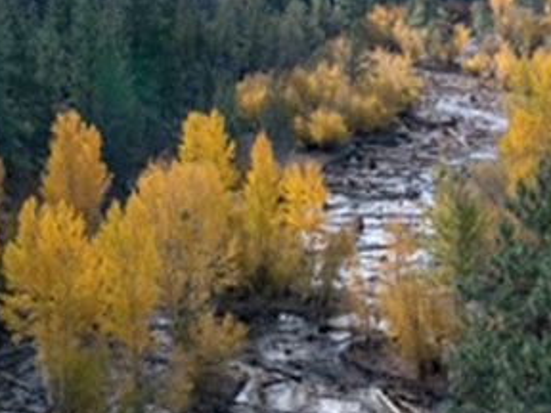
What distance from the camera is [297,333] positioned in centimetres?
5358

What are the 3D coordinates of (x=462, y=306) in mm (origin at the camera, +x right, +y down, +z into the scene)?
(6145, 3336, 37305)

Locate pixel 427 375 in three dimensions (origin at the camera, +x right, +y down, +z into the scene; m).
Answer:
(6.48, 7.29, 48.17)

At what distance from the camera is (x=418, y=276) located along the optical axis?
4722 cm

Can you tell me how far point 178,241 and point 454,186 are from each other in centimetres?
1159

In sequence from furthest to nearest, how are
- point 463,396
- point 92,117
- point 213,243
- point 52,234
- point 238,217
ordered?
point 92,117 > point 238,217 > point 213,243 > point 52,234 > point 463,396

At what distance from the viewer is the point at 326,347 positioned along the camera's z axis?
5195 cm

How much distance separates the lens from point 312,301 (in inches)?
2213

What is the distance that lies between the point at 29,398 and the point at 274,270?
50.7 ft

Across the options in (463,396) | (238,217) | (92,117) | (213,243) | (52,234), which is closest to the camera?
(463,396)

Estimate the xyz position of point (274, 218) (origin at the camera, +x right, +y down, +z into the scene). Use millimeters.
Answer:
(-76, 630, 55780)

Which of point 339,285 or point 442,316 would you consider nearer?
point 442,316

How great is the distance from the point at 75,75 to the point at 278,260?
65.9ft

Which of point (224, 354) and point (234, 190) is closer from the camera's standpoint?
point (224, 354)

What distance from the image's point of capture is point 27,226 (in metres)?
40.9

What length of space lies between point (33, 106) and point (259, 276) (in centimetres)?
1954

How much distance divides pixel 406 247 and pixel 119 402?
15216 mm

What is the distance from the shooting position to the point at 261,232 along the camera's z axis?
55710mm

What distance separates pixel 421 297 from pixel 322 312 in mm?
9417

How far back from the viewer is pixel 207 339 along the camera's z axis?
45.6 meters

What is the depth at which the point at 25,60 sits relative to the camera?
66.2 metres

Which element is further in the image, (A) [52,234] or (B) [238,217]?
(B) [238,217]

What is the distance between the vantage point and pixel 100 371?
40.8 metres
